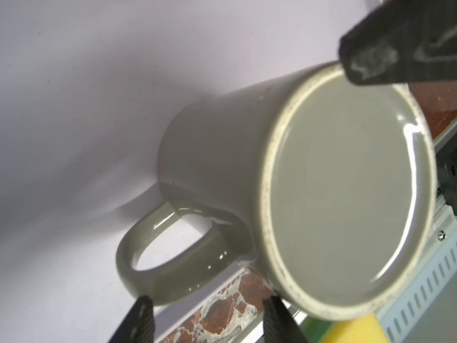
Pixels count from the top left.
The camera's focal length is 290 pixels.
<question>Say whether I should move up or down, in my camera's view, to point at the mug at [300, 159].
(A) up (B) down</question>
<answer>(A)</answer>
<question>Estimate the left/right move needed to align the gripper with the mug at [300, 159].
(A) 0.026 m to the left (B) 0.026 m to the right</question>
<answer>(B)</answer>
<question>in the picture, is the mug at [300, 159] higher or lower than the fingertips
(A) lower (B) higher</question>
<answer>(B)</answer>
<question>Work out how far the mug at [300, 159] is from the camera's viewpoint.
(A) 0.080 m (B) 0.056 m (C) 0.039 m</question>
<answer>(A)</answer>
